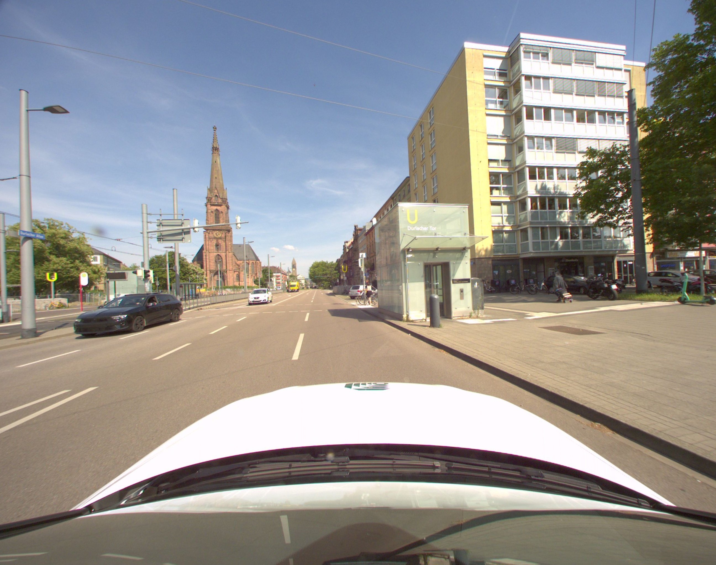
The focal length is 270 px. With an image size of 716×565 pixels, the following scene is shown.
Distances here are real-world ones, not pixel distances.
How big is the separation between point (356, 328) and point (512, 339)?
15.2 ft

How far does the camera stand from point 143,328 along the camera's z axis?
10.6 meters

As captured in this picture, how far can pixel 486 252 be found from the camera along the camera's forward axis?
2441cm

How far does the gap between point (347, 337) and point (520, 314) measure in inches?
280

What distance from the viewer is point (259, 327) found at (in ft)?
31.9

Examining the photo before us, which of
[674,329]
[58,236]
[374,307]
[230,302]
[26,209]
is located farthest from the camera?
[58,236]

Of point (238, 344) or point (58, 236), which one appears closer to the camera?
point (238, 344)

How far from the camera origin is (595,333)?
6.56 metres

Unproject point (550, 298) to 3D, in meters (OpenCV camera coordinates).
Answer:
(10.66, 1.01, 15.22)

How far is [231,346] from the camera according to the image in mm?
6912

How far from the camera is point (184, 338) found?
8416 millimetres

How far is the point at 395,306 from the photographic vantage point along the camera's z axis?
1036 centimetres

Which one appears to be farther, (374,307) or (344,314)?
(374,307)

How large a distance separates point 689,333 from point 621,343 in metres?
2.11

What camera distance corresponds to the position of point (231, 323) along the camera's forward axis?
11168 mm

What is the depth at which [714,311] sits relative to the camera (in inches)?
321

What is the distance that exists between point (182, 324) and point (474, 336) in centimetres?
1189

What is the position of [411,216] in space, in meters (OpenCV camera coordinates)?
(1.76, -2.31, 9.79)

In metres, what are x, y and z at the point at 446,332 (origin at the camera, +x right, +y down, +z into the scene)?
(2.25, 1.38, 7.22)

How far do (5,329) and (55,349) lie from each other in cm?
1392

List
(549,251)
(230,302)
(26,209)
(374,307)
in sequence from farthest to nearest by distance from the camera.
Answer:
(230,302) > (549,251) > (374,307) > (26,209)

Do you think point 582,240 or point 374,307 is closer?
point 374,307

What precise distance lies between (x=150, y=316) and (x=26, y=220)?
207 inches
